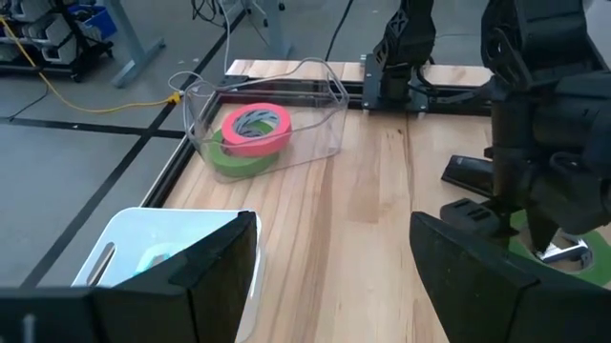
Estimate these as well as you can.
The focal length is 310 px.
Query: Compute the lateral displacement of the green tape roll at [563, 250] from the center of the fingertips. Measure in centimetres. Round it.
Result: right by 31 cm
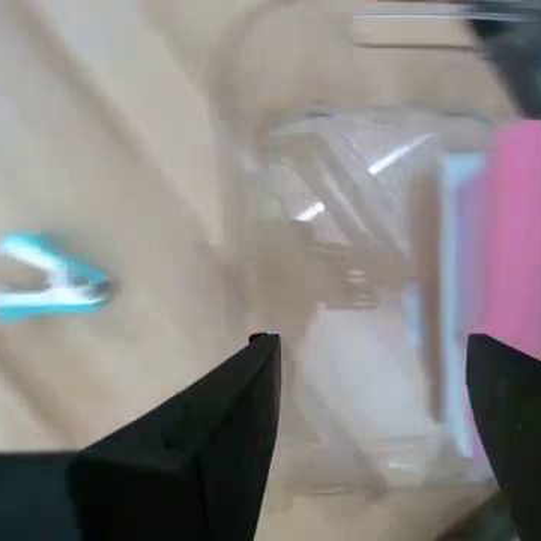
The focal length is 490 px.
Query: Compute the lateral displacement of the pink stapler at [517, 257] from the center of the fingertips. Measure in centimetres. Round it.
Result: right by 7 cm
